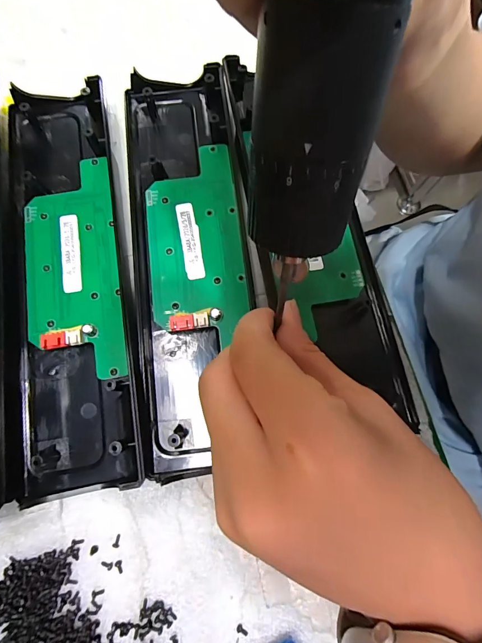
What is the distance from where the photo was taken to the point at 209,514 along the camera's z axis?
0.186 meters

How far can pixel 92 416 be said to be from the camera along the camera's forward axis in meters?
0.191

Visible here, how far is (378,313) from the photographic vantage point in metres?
0.211

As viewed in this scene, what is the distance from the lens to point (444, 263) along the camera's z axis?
262mm

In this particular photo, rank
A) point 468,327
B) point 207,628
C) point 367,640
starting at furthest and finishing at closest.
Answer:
point 468,327 > point 207,628 > point 367,640

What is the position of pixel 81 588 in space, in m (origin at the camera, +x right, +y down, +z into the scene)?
(-0.079, 0.132, 0.177)

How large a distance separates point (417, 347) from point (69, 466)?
27.8 centimetres

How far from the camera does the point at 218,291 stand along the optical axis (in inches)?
7.91

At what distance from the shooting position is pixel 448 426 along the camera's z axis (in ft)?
0.942

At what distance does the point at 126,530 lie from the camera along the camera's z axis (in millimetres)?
183

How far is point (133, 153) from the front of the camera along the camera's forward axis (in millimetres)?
230

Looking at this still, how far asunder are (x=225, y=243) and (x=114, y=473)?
0.458 feet

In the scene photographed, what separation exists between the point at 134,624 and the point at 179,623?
0.071 feet

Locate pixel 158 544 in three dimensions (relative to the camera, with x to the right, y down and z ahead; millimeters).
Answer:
(-42, 113, 182)

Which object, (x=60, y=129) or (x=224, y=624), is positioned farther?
(x=60, y=129)

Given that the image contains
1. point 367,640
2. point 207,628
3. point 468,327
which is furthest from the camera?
point 468,327

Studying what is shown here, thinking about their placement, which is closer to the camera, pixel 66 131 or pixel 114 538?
pixel 114 538

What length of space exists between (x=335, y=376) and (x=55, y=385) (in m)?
0.152

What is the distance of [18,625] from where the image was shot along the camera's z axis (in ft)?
0.556

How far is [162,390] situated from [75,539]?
0.084m

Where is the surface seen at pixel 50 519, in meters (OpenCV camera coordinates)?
(-0.098, 0.101, 0.182)

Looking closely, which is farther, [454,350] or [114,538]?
[454,350]
